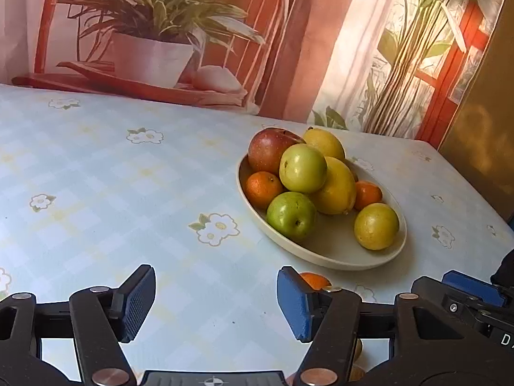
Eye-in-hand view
Input: Against the apple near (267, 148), is the plate near (333, 246) down or up in the picture?
Output: down
Input: Is the green fruit near (304, 165) too wide for fingers limited to a 10 centimetres opening? Return a boolean.
Output: False
Input: how far and which way, in camera directions (left/right, up/down, forward/back), is the green fruit near (304, 165) from the plate near (333, 246)? Use cm. Count right and up and forward as positive.
Output: (-3.5, 7.4, -2.2)
